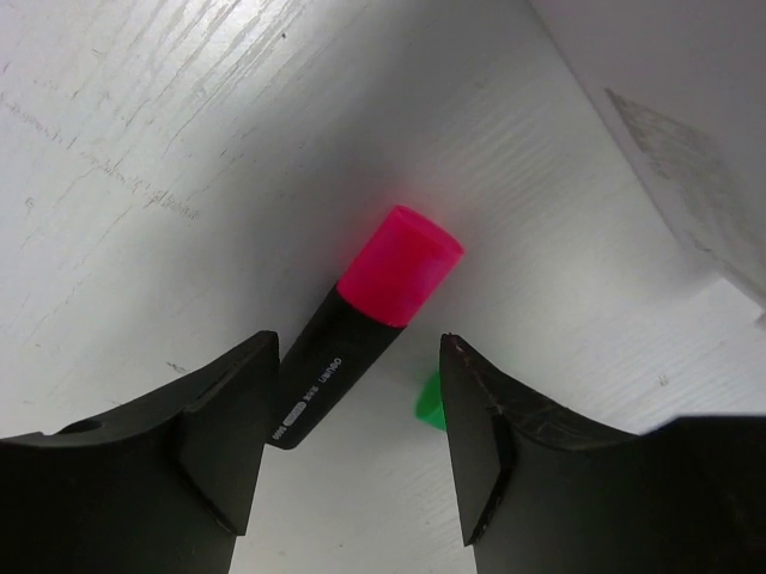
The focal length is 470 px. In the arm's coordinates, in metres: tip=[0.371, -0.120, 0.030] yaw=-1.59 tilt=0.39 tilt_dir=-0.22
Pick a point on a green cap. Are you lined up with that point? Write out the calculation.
Green cap: pixel (429, 409)
Where the gripper would land: (356, 339)
Offset right in the image ≈ 0.027 m
Offset up in the image ≈ -0.037 m
Image right, in the arm's axes = (cos(yaw), sin(yaw)) = (cos(-1.59), sin(-1.59)) = (-0.019, -1.000)
Image up, in the arm's axes = (-sin(yaw), cos(yaw)) = (1.000, -0.019)
Move = offset right × image right + offset up × image up = 0.027 × (-0.019, -1.000) + (-0.037) × (1.000, -0.019) = (-0.038, -0.026) m
Goal = tip + move = (0.371, -0.120) + (-0.038, -0.026) = (0.333, -0.146) m
Distance to move = √((-0.038)² + (-0.026)²) = 0.046 m
Lined up (within 0.02 m)? 0.046 ≥ 0.02, so no
